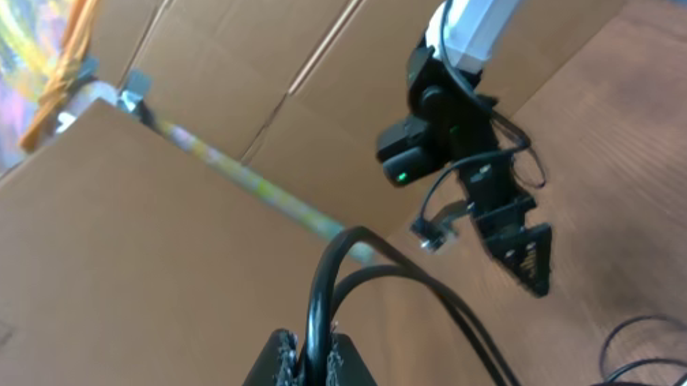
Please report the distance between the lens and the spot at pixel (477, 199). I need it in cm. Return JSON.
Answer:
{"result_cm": 49.0}
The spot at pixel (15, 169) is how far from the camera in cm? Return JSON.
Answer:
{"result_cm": 68.8}
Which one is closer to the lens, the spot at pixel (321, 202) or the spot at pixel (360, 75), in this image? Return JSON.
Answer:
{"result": "spot at pixel (360, 75)"}
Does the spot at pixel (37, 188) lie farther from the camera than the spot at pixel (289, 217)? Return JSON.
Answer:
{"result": false}
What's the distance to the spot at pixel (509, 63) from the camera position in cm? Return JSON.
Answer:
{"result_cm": 95.6}
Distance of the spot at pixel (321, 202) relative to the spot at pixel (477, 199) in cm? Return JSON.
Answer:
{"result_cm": 67.4}
